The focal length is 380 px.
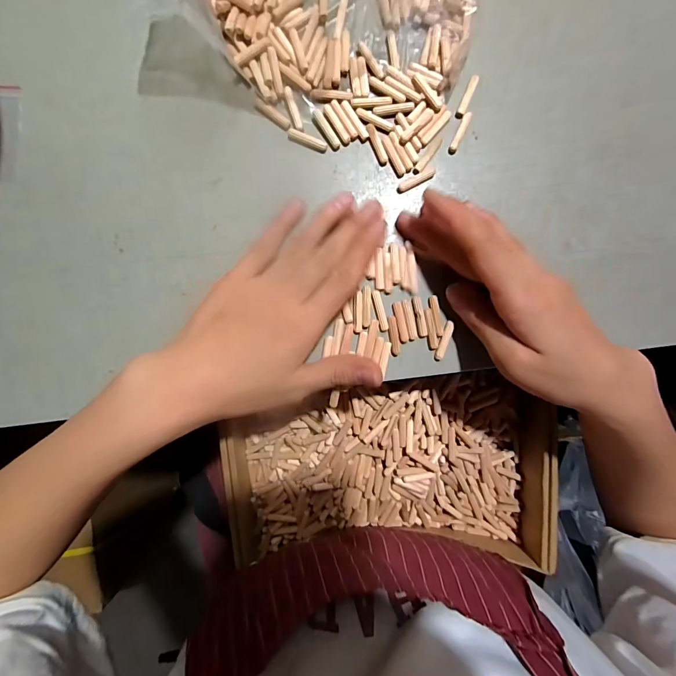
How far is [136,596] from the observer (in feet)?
3.914

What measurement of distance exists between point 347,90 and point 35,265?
0.255m

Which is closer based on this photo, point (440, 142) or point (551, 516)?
point (440, 142)

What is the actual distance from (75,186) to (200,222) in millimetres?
93

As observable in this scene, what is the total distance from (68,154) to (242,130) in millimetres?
125

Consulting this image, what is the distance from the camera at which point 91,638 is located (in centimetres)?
28.6

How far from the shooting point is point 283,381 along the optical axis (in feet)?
0.790

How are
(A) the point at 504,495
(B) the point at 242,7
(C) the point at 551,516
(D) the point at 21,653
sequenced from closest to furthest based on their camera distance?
(D) the point at 21,653, (B) the point at 242,7, (C) the point at 551,516, (A) the point at 504,495

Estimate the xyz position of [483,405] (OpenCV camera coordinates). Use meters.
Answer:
(0.132, 0.061, 0.341)

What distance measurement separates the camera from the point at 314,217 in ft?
0.849

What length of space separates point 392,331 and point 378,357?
2.1 cm

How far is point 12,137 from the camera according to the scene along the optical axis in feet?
0.872

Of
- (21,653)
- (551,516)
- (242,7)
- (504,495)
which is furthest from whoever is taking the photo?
(504,495)

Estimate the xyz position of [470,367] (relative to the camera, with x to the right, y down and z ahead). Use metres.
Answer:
(0.096, 0.021, 0.273)

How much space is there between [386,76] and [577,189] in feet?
0.529

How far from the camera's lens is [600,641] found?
264mm

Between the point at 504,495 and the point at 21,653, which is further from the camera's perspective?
the point at 504,495

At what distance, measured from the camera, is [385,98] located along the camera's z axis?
268 millimetres

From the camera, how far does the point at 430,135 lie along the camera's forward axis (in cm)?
27.0

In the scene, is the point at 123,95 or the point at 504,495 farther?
the point at 504,495

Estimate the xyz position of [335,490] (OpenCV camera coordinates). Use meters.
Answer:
(-0.002, 0.142, 0.351)

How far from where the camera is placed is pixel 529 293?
0.215 metres

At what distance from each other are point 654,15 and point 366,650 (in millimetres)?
482
